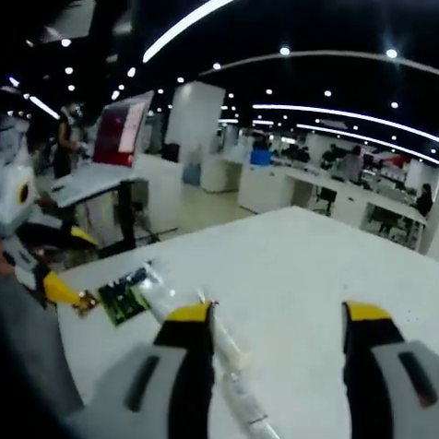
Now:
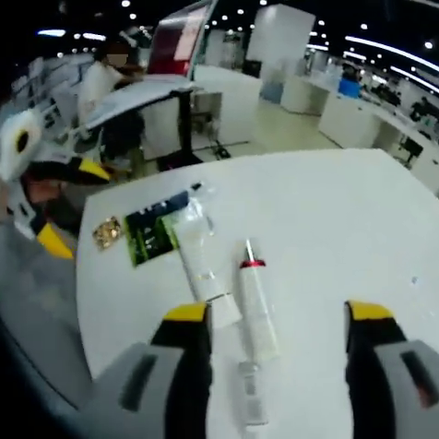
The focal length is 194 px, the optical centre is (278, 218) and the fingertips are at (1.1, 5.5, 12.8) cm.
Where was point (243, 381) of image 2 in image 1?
[232, 384]
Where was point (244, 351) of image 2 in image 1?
[224, 369]
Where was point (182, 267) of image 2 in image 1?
[156, 322]
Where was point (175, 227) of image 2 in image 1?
[143, 293]
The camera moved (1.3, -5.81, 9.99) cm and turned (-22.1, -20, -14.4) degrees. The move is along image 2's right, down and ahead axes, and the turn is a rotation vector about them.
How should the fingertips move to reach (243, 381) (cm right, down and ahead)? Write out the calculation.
In image 1: (232, 384)
Lens distortion: too large to triangulate
Estimated depth ~ 15.1 cm
Right of the camera ~ -3.8 cm
Down from the camera ~ 17.6 cm
From the fingertips = (right, down, depth) - fingertips = (-3.8, 17.6, 15.1) - (1.1, 5.5, 12.8) = (-4.9, 12.1, 2.3) cm
Is that point where the fingertips would close? no
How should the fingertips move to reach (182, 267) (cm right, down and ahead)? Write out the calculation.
In image 1: (156, 322)
Lens distortion: too large to triangulate
Estimated depth ~ 25.6 cm
Right of the camera ~ -14.4 cm
Down from the camera ~ 7.4 cm
From the fingertips = (right, down, depth) - fingertips = (-14.4, 7.4, 25.6) - (1.1, 5.5, 12.8) = (-15.5, 1.9, 12.8) cm
Is that point where the fingertips would close? no
